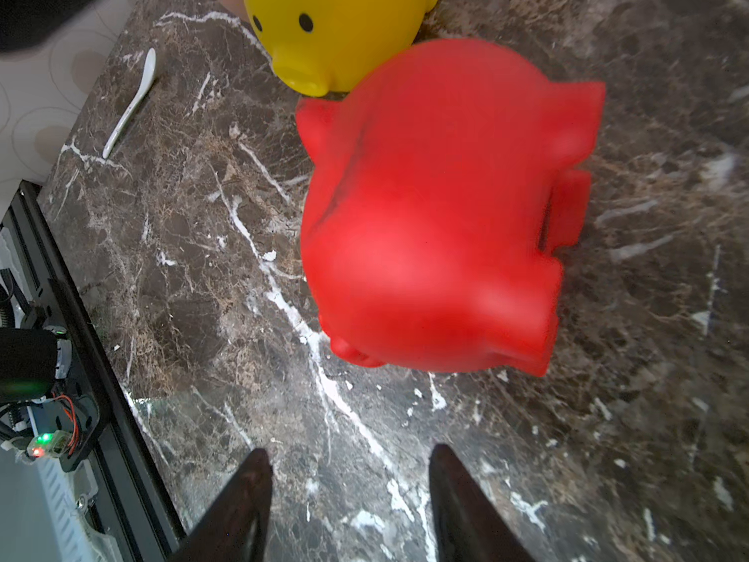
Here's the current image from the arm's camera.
**How far forward of the tool tip is the yellow piggy bank at (332, 26), along the tool axis? Reply in plain English.**
0.133 meters forward.

**Please tell me the depth of the red piggy bank at (448, 195) as seen from the camera. Reply in plain English.**
0.088 meters from the camera.

**For the next grasp on the red piggy bank at (448, 195), shift left or shift right? Reply in plain English.**
Confirmed: right.

**lateral delta fingertips to the yellow piggy bank at (332, 26)
Reply in plain English.**
About 0.010 meters to the left, I think.

**image from the wrist: is it up or down to get on the red piggy bank at (448, 195)
Reply in plain English.**
Looks like up.

**Going by the picture from the wrist, should the gripper shift up or shift down to point at the yellow piggy bank at (332, 26)? Reply in plain English.**
The gripper should go up.

